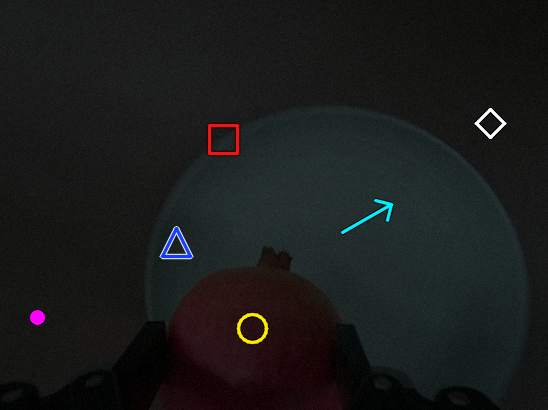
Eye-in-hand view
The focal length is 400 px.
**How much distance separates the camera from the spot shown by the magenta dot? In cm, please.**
The camera is 29.6 centimeters from the spot shown by the magenta dot.

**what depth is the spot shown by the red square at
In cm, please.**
The depth is 26.5 centimeters.

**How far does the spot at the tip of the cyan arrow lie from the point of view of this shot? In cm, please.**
I'd estimate 25.4 centimeters.

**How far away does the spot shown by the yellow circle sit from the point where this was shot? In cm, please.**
About 14.0 centimeters from the camera.

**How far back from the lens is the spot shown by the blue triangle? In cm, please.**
Estimated at 26.2 centimeters.

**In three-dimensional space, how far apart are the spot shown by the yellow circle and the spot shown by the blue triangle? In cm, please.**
It's about 13.5 centimeters.

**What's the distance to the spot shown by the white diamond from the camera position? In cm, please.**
24.8 centimeters or so.

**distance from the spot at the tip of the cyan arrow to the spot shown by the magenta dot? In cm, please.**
26.6 centimeters or so.

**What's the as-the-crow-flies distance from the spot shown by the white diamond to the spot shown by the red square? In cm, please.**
About 17.2 centimeters.

